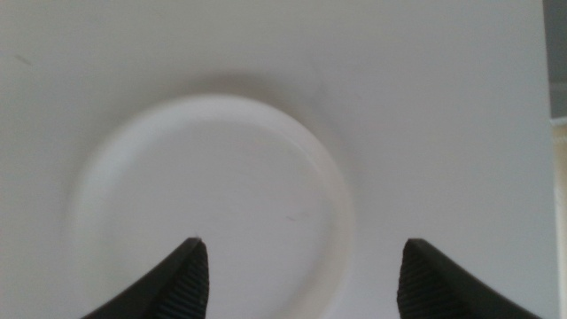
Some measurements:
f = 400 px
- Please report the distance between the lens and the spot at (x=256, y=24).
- about 0.296 m
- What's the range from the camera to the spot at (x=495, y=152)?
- about 0.295 m
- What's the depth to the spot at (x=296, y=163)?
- about 0.294 m
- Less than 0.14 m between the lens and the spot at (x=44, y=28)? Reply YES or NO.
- NO
